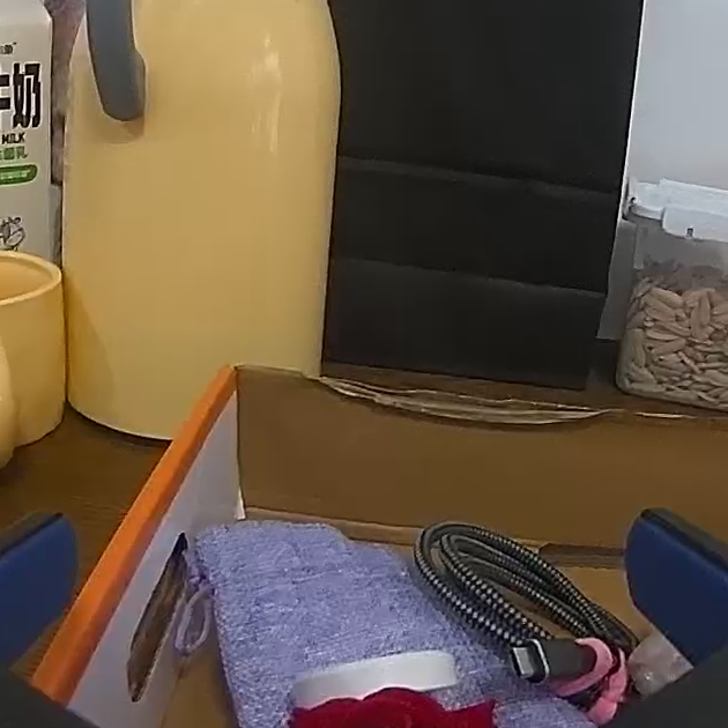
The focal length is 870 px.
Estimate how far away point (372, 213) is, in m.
0.528
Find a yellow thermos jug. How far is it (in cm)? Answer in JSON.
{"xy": [201, 134], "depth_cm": 37.8}
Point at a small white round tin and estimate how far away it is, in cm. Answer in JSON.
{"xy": [374, 674], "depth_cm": 18.6}
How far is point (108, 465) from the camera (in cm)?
39.0
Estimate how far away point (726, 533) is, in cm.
33.9
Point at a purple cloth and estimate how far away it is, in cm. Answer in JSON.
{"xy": [313, 603], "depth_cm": 24.3}
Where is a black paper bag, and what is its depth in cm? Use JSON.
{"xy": [476, 109], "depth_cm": 50.4}
